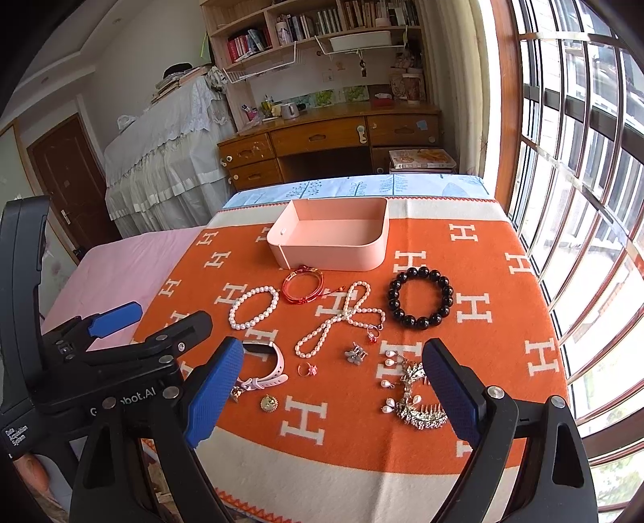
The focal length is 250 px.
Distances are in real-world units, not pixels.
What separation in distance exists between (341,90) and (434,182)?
1.280 m

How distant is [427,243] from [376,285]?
0.367ft

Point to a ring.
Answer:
[307,368]

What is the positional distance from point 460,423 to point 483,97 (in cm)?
73.8

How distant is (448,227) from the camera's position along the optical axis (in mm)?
373

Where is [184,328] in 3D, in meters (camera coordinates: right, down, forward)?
(-0.086, 0.030, 0.122)

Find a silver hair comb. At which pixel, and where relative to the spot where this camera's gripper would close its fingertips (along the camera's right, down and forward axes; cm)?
(413, 402), offset (7.6, 8.5, 7.8)

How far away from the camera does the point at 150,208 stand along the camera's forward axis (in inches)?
55.50

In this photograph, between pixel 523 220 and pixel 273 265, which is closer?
pixel 273 265

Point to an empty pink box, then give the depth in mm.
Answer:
(334,237), 405 mm

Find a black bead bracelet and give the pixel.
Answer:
[420, 297]

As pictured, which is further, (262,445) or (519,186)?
(519,186)

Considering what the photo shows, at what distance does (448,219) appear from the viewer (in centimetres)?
38.6

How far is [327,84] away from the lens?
1257 millimetres

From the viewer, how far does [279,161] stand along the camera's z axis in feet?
3.949

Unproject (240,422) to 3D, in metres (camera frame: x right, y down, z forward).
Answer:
(-0.100, 0.159, 0.222)

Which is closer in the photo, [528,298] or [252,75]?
[528,298]

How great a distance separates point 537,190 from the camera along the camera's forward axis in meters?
0.582

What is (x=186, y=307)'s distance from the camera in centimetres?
36.5

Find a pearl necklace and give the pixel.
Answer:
[342,318]

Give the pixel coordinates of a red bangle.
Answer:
[302,285]

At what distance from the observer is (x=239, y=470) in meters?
0.182

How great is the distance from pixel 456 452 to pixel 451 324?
14.4cm
